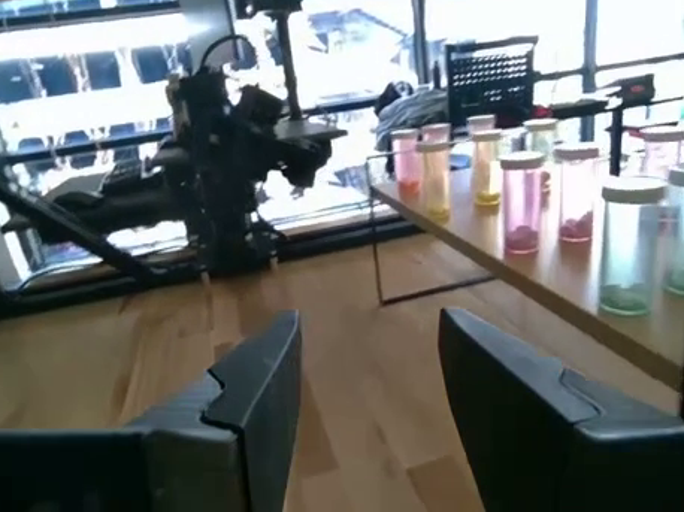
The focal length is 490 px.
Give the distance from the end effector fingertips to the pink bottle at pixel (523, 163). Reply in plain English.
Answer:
The straight-line distance between the gripper tips and the pink bottle at pixel (523, 163) is 8.7 inches.
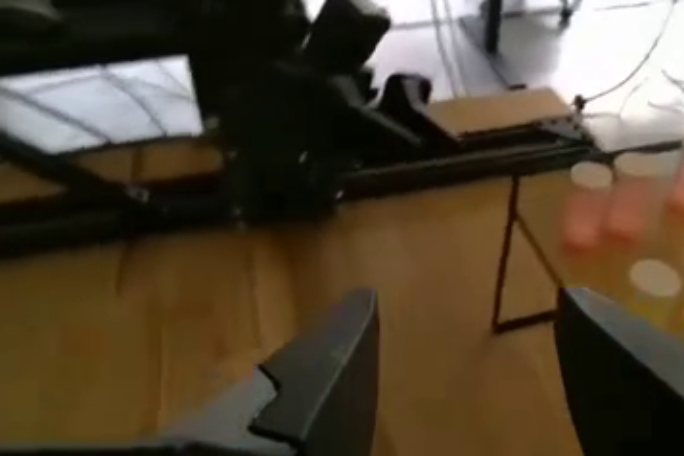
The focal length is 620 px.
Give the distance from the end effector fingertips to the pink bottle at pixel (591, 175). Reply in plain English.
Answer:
The straight-line distance between the gripper tips and the pink bottle at pixel (591, 175) is 12.2 inches.
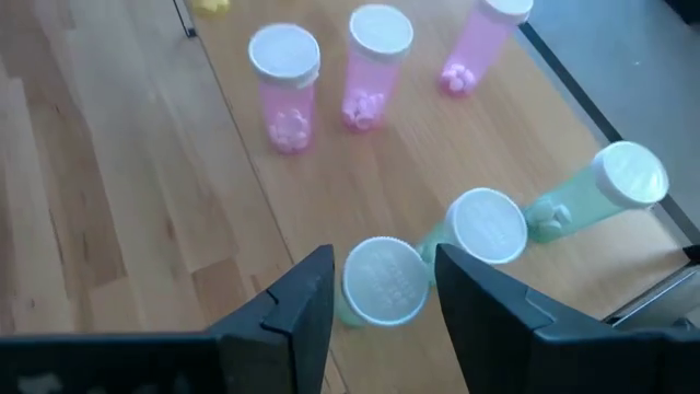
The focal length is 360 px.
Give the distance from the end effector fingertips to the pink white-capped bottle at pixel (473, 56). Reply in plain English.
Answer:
The straight-line distance between the gripper tips and the pink white-capped bottle at pixel (473, 56) is 5.3 inches.
